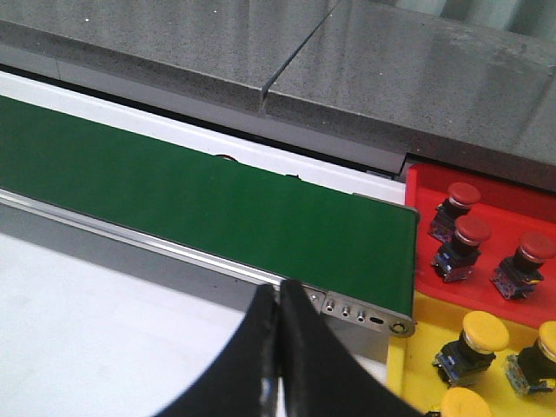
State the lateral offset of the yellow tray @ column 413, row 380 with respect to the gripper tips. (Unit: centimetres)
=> right by 12.5 cm
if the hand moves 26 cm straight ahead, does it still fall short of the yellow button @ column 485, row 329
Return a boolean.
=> false
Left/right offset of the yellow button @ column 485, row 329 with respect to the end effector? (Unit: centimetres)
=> right by 17.1 cm
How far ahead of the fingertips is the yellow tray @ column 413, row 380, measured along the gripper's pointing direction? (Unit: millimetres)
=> 221 mm
